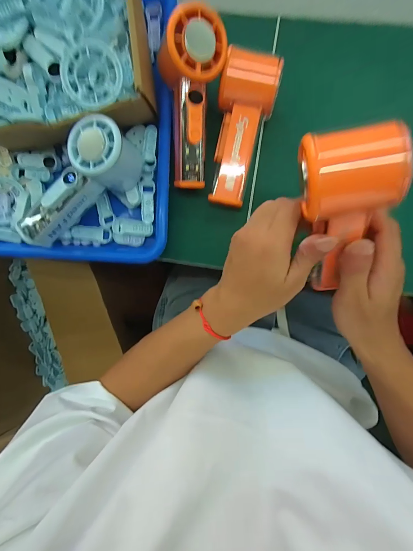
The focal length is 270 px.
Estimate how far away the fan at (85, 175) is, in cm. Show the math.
Edges: (110, 118), (37, 246)
Physical span ≈ 15.9 cm
Span in pixels = √((110 - 37)² + (246 - 118)²) = 147 px
Depth = focal length × physical span / span in pixels = 270 × 15.9 / 147 = 29.2 cm
